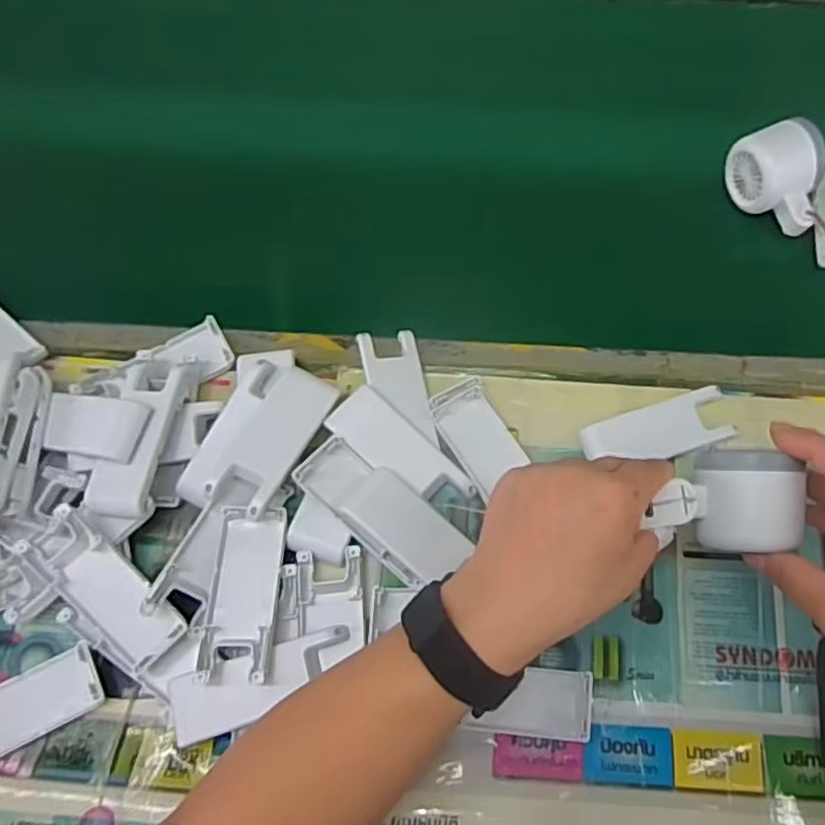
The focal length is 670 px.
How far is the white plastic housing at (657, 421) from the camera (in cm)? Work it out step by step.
Edges: (580, 442), (722, 395)
True span ≈ 10.1 cm
Span in the image = sqrt((722 - 580)^2 + (442 - 395)^2) = 150 px
Depth = focal length * true span / span in the image = 670 * 10.1 / 150 = 45.1 cm
